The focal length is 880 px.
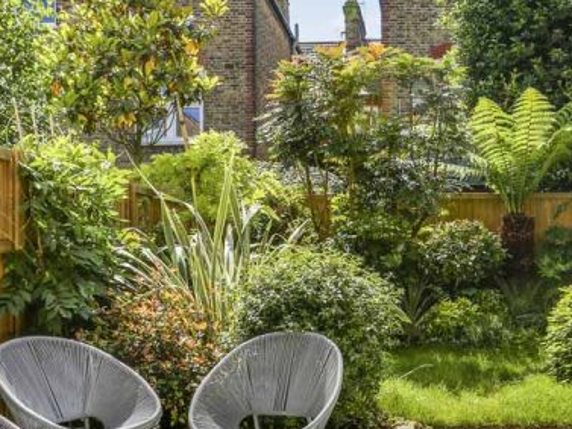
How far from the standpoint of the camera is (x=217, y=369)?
4.61 m

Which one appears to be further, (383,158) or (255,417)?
(383,158)

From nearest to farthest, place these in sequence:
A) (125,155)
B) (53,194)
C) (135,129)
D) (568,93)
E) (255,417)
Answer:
(255,417) < (53,194) < (135,129) < (568,93) < (125,155)

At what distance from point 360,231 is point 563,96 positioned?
15.5ft

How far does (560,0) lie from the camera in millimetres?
11677

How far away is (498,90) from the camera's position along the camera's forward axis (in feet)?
39.5

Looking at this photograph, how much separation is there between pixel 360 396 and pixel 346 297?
0.60 metres

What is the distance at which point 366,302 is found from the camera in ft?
16.4

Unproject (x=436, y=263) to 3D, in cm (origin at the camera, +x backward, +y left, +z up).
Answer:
(-846, -146, -47)

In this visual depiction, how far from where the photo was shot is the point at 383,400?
18.8 feet

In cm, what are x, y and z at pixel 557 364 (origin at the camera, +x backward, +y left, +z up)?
(-636, -203, -112)

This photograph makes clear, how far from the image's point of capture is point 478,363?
22.8 feet

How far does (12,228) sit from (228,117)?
1037cm

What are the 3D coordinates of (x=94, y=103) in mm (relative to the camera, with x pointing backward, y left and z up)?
(-6945, 1429, 819)

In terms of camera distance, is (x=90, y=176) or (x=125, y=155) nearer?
(x=90, y=176)

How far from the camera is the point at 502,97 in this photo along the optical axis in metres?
12.0

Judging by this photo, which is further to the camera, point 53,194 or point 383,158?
point 383,158

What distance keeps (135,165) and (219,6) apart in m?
1.47

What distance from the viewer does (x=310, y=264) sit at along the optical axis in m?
5.16

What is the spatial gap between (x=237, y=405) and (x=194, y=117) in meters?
12.1

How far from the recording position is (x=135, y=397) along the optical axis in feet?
15.1

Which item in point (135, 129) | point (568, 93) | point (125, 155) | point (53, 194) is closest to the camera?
point (53, 194)

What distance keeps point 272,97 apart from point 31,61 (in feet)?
7.12
